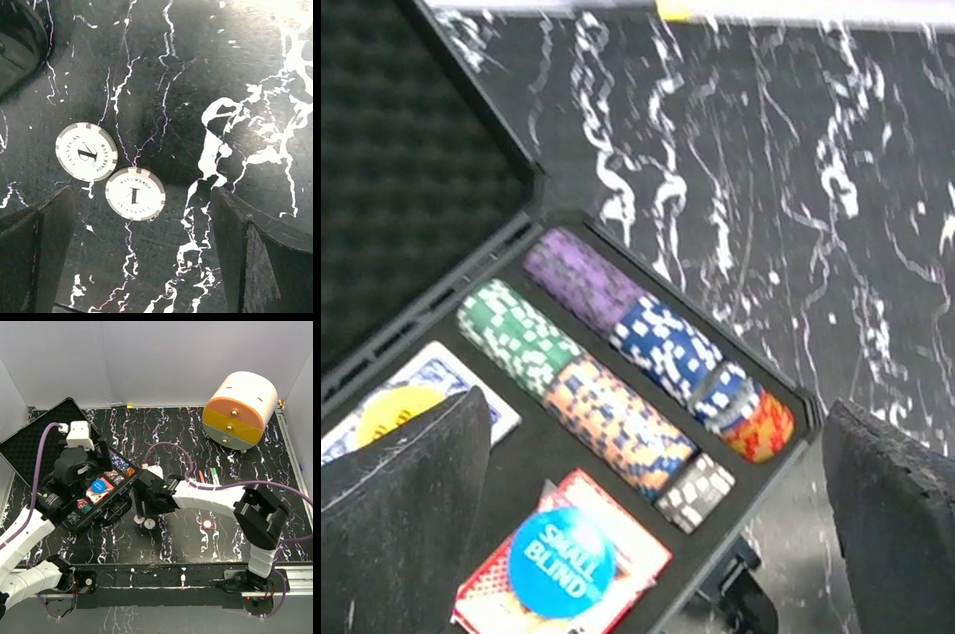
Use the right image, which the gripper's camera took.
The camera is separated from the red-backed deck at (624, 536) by 33.8 cm.
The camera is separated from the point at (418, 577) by 11.1 cm.
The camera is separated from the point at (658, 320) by 38.4 cm.
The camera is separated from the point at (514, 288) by 40.7 cm.
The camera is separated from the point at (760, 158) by 52.7 cm.
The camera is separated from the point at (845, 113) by 55.3 cm.
